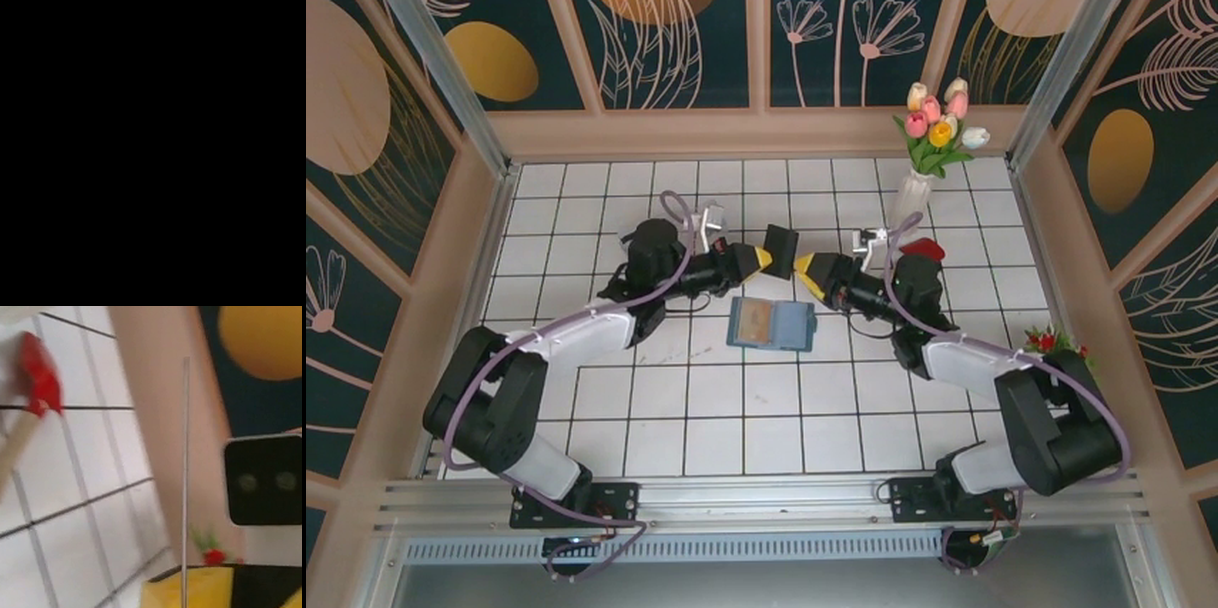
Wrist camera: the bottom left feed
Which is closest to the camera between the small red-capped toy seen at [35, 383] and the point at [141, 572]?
Comparing the small red-capped toy seen at [35, 383] and the point at [141, 572], the smaller distance from the camera belongs to the small red-capped toy seen at [35, 383].
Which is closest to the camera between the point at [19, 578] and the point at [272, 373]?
Comparing the point at [19, 578] and the point at [272, 373], the smaller distance from the camera belongs to the point at [19, 578].
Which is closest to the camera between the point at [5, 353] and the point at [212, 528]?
Comparing the point at [5, 353] and the point at [212, 528], the smaller distance from the camera belongs to the point at [5, 353].
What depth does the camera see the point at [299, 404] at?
Seen from the camera, the point at [299, 404] lies at a depth of 66 cm.
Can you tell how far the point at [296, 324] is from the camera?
The camera is separated from the point at [296, 324] by 65 cm.
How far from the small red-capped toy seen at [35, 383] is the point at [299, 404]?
The estimated distance from the small red-capped toy seen at [35, 383] to the point at [299, 404] is 39 cm.
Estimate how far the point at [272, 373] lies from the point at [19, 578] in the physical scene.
The Euclidean distance from the point at [19, 578] to the point at [272, 373] measures 46 cm.
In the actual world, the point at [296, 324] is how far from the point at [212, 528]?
The Euclidean distance from the point at [296, 324] to the point at [212, 528] measures 31 cm.
